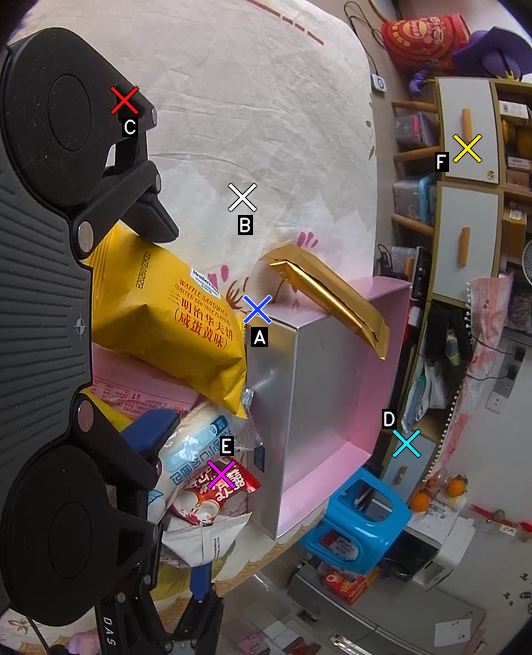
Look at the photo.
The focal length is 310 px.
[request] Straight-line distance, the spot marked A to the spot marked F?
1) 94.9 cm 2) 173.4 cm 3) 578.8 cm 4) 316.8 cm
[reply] 1
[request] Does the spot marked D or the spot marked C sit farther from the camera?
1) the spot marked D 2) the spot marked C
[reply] 1
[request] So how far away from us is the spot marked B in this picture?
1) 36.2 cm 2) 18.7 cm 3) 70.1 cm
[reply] 2
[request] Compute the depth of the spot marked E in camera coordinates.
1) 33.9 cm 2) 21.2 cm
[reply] 2
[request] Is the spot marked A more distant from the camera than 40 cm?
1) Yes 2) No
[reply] 2
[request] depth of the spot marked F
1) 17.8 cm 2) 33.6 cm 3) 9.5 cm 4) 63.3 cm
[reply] 4
